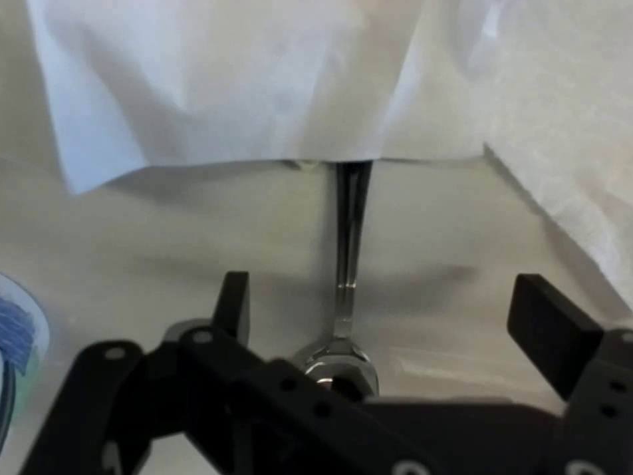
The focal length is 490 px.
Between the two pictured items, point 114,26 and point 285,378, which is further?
point 114,26

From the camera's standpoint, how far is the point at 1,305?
0.529 ft

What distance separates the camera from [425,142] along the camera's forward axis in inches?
5.85

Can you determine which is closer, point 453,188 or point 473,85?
point 473,85

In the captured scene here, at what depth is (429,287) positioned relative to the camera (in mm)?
182

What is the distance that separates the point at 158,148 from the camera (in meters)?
0.129

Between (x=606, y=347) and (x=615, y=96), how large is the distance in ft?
0.243

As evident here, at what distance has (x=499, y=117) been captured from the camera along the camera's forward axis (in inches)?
5.80

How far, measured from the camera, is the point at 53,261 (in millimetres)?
167

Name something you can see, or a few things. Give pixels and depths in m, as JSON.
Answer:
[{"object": "napkin", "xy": [256, 85], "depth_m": 0.134}, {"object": "spoon", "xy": [347, 277], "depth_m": 0.173}]

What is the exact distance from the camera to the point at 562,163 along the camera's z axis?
15.7cm

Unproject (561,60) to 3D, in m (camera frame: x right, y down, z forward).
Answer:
(0.067, -0.049, 0.139)

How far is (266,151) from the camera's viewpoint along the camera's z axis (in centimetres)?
14.1

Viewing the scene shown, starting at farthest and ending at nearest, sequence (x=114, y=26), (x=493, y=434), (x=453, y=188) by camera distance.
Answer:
(x=453, y=188), (x=114, y=26), (x=493, y=434)

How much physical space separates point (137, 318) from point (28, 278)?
0.041 meters

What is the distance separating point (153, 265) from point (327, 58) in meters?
0.092

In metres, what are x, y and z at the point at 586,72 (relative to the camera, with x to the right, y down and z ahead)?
(0.075, -0.046, 0.141)

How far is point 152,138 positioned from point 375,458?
3.80 inches
